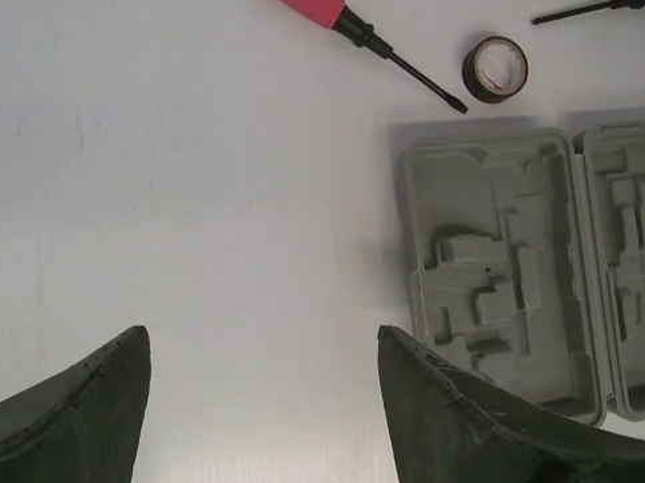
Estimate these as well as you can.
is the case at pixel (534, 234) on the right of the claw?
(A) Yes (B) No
(A) Yes
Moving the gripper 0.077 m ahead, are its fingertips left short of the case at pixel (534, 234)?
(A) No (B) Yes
(B) Yes
